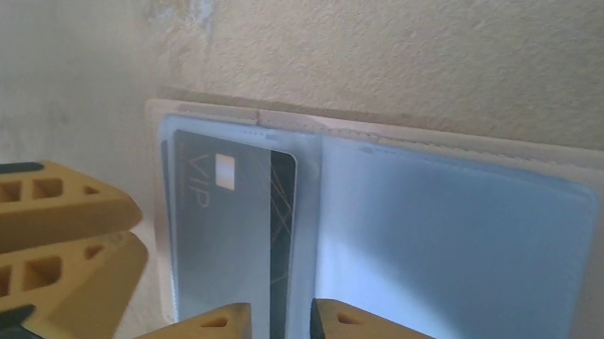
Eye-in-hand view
The dark VIP card at column 235, row 188 stays put; if you carried the card holder at column 467, row 249 there, would you move it right or left across the image? Format: JSON

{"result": "left"}

Taking the card holder at column 467, row 249 as the starting point, is the dark VIP card at column 235, row 188 up or down in the frame? Format: JSON

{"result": "up"}

